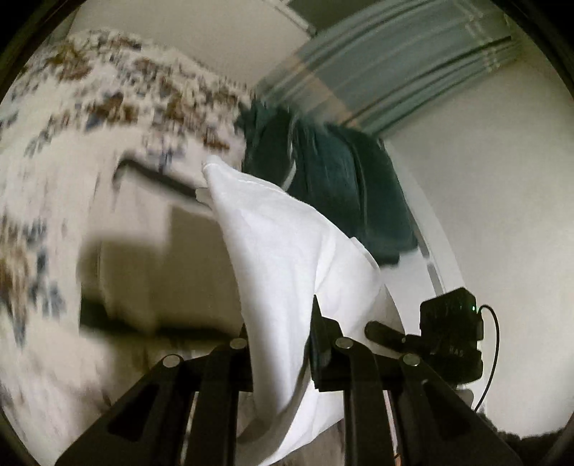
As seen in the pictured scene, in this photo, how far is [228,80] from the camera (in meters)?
0.841

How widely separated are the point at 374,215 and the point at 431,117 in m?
1.114

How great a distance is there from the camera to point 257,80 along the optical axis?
1052 mm

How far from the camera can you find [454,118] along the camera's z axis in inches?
40.30

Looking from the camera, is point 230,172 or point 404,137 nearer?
point 230,172

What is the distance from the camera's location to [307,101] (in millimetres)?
1192

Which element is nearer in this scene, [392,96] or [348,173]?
[348,173]

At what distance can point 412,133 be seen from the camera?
125.5cm

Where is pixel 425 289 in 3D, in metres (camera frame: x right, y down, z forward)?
(0.695, 0.228, 0.938)

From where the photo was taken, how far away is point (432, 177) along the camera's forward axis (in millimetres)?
1088

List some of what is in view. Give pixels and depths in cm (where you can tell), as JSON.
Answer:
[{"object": "small white garment", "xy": [287, 258]}, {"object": "floral bedspread", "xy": [64, 151]}, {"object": "dark teal garment", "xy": [341, 179], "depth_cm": 76.7}]

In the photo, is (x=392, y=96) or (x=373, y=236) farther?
(x=392, y=96)

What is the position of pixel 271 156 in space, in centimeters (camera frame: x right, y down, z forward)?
(-5.1, -27.1, 64.2)

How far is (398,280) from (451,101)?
4.654 ft

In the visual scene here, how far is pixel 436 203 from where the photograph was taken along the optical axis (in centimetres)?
103.8

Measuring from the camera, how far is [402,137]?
130.8 centimetres

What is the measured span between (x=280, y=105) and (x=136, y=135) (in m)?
1.057

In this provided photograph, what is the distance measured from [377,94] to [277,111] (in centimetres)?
87.2
